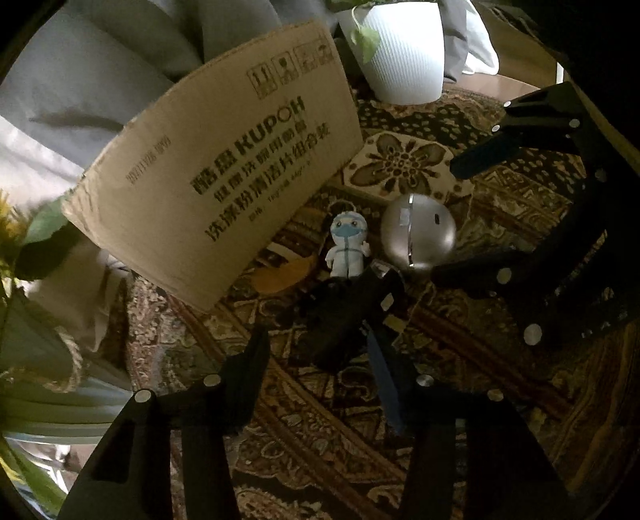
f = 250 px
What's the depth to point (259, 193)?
Roughly 17.4 cm.
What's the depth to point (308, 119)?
Roughly 16.7 cm.
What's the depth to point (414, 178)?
Roughly 19.5 cm.
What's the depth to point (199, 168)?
Roughly 12.8 cm.
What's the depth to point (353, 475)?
Roughly 10.5 cm.
